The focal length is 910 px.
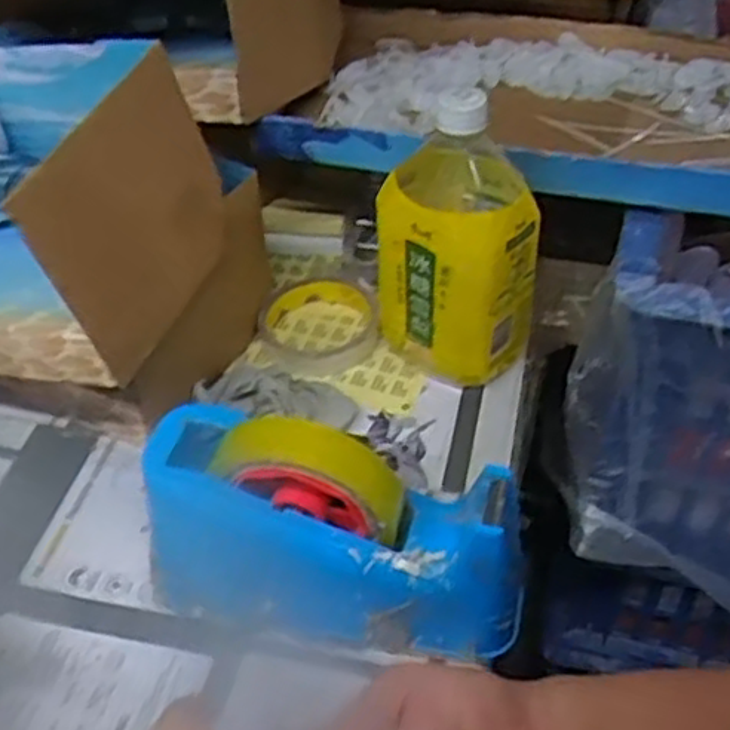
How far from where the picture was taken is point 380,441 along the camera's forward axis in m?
0.61

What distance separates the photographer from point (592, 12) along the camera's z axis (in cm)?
73.1

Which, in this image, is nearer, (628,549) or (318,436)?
(318,436)

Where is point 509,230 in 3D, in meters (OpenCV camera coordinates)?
(0.088, -0.082, 0.555)

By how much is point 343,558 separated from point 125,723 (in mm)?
141

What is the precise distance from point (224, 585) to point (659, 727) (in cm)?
22.2

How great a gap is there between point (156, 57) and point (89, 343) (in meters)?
0.17

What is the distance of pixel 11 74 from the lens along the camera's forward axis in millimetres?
604

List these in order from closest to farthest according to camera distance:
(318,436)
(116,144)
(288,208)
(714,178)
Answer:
(318,436) → (116,144) → (714,178) → (288,208)

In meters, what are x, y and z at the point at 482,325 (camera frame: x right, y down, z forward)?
(0.078, -0.026, 0.600)

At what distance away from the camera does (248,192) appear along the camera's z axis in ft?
2.00

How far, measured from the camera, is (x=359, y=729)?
0.36 m

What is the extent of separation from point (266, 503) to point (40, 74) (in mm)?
332

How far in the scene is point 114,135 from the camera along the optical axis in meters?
0.51

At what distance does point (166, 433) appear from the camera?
1.545 feet

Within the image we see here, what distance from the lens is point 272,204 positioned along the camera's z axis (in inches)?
30.83

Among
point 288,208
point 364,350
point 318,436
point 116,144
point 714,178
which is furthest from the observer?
point 288,208

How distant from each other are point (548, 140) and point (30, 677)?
48.7 cm

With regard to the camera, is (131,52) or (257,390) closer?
(131,52)

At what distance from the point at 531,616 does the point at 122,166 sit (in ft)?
1.86

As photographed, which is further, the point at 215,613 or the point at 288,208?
the point at 288,208

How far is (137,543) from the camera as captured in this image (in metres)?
0.55

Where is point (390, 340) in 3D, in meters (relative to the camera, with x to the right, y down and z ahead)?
(0.019, -0.018, 0.663)
